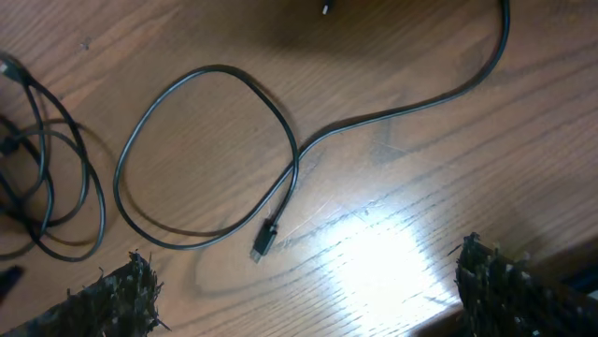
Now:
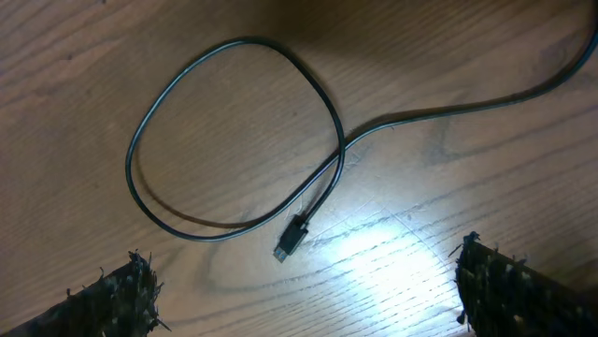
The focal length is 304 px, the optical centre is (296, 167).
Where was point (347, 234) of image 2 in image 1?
[313, 233]
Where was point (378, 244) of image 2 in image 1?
[342, 240]
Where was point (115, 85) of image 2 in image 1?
[101, 118]
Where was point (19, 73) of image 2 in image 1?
[20, 115]
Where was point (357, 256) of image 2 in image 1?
[324, 253]
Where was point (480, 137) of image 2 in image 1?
[420, 134]
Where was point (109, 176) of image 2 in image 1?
[102, 198]
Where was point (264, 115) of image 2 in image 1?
[230, 132]
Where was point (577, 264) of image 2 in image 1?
[523, 242]
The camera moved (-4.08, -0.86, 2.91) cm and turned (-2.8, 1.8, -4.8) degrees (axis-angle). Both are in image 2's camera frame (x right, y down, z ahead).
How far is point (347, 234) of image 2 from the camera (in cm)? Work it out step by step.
In image 1: (313, 233)
Lens distortion: small
Without the rotation = (313, 233) rotated by (2.8, -1.8, 4.8) degrees = (298, 218)
Parallax in x = 298 - 347 = -49 px
Pixels from centre = 298 - 296 = 2 px
Depth = (focal length · move right - pixels from centre · move ahead) / parallax = (304 · (-4.08) - 2 · 2.91) / (-49) = (-1240.32 - 5.82) / (-49) = -1246.14 / (-49) = 25.4 cm
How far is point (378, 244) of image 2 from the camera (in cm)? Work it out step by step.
In image 1: (342, 240)
Lens distortion: small
Without the rotation = (342, 240) rotated by (2.8, -1.8, 4.8) degrees = (326, 227)
Parallax in x = 326 - 378 = -52 px
Pixels from centre = 326 - 296 = 30 px
Depth = (focal length · move right - pixels from centre · move ahead) / parallax = (304 · (-4.08) - 30 · 2.91) / (-52) = (-1240.32 - 87.3) / (-52) = -1327.62 / (-52) = 25.5 cm
